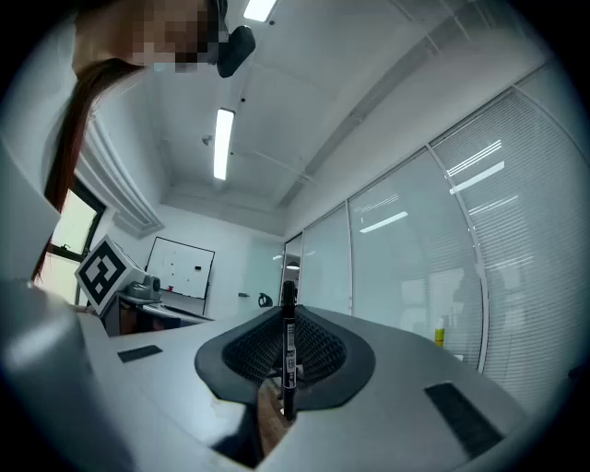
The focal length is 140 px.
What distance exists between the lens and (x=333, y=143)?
6.883 ft

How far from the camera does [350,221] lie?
5.122 feet

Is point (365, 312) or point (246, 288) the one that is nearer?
point (365, 312)

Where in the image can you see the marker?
(288,355)

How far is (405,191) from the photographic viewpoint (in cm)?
101.2

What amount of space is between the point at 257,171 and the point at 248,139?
0.71 m

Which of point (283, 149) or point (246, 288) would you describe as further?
point (246, 288)

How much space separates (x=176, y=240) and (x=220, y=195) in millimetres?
1374

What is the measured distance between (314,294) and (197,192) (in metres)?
3.22

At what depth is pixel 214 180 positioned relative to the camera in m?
2.59

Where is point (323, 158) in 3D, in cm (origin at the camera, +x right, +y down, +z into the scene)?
(52.0, -145.8, 237.8)

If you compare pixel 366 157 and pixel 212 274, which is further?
pixel 212 274

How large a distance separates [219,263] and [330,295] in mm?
2157

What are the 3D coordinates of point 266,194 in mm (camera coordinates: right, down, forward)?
(-687, -1019, 3257)

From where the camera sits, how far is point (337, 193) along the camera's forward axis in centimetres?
188.2

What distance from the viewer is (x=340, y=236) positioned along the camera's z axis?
5.458 feet

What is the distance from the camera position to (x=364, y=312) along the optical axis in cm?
108.6

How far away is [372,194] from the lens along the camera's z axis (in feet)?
4.41
